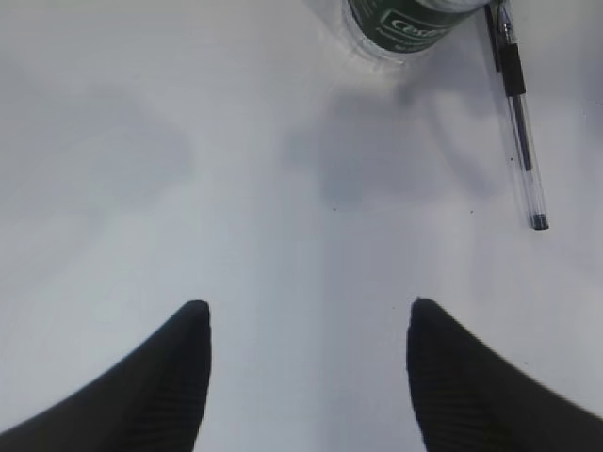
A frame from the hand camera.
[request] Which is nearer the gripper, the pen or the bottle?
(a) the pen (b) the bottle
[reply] (b)
